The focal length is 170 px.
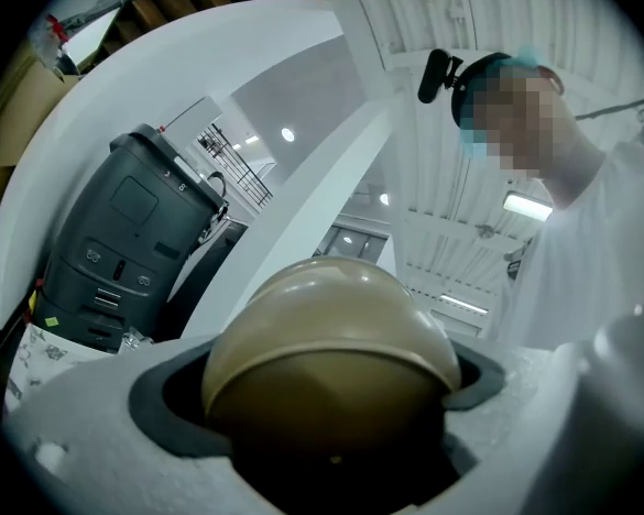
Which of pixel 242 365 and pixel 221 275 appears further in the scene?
pixel 221 275

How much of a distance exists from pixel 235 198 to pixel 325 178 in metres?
5.068

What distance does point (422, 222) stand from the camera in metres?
2.180

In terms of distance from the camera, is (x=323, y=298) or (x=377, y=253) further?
(x=377, y=253)

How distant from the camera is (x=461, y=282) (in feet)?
9.406

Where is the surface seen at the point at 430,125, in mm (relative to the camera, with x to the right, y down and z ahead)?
(957, -1191, 1079)

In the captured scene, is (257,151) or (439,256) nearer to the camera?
(439,256)

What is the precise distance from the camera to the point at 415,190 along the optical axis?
182.8cm

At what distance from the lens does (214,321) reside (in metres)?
0.527

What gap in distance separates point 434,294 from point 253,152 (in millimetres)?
7189

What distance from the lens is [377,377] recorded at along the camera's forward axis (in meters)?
0.073

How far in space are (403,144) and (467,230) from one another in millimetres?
1436

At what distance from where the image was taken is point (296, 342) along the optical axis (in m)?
0.077

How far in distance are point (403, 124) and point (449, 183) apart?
82.8 centimetres

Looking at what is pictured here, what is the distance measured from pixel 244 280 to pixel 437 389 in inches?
23.25

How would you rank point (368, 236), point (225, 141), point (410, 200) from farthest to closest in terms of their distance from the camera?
point (368, 236) > point (225, 141) > point (410, 200)

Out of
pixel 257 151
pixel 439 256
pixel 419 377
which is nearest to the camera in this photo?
pixel 419 377

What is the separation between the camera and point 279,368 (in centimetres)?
7.6

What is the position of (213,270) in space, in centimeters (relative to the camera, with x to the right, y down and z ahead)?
(-62.7, 7.3, 87.3)

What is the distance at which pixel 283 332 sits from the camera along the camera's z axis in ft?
0.272

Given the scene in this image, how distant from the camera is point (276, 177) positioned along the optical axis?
5619mm

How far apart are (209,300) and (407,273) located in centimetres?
429.2

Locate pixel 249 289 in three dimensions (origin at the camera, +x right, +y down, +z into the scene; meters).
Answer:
(-0.250, 0.111, 0.546)
